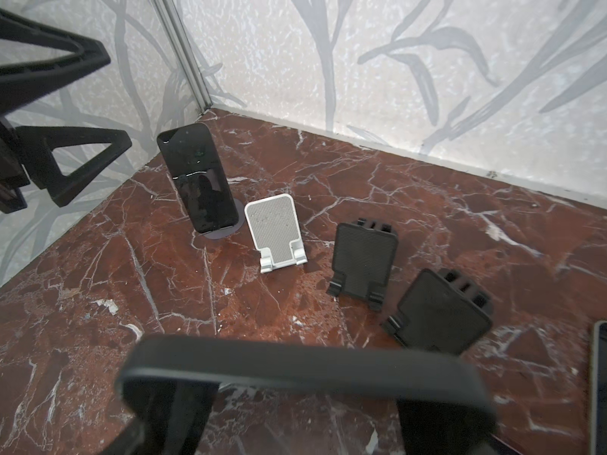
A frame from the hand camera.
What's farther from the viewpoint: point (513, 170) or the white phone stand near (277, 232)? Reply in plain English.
Of point (513, 170) and the white phone stand near (277, 232), the one farther from the camera is point (513, 170).
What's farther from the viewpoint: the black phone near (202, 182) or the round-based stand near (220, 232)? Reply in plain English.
Of the black phone near (202, 182) and the round-based stand near (220, 232), the one farther from the camera is the round-based stand.
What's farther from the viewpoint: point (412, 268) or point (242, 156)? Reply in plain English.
Of point (412, 268) and point (242, 156), the one farther from the camera is point (242, 156).
